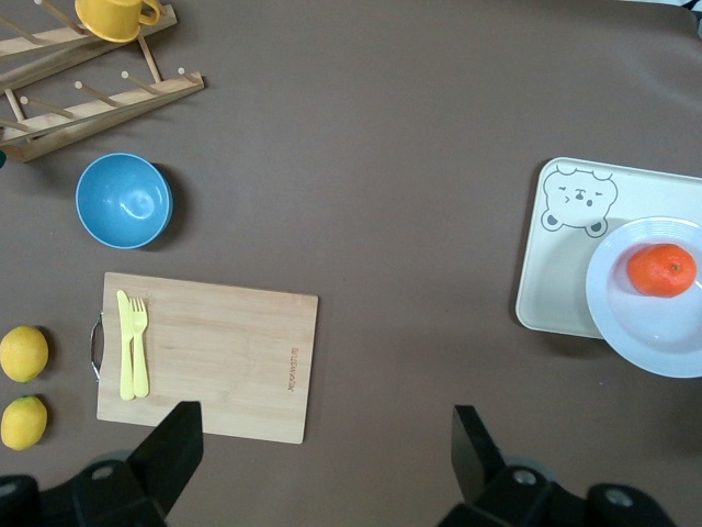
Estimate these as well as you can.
Operator: Estimate the distance that separates the surface at x=103, y=322 and the surface at x=418, y=266. Give it in inches. Roughly is fine.
Robot: About 20 inches apart.
Operator: what is distance between the surface at x=475, y=51 and the surface at x=570, y=324
Give it in inches. Roughly is fine.
Robot: Looks like 17 inches.
Operator: Tell me how far into the scene the surface at x=342, y=504 sits, measured from the camera. Give it in inches. Roughly is fine.
Robot: About 27 inches.
Operator: Distance of the surface at x=418, y=266 from the lens (inches)? Roughly is fine.
Robot: 26 inches or so.
Operator: Need depth of the surface at x=570, y=324 from the camera. Give it in inches. Roughly is fine.
Robot: It's about 26 inches away.
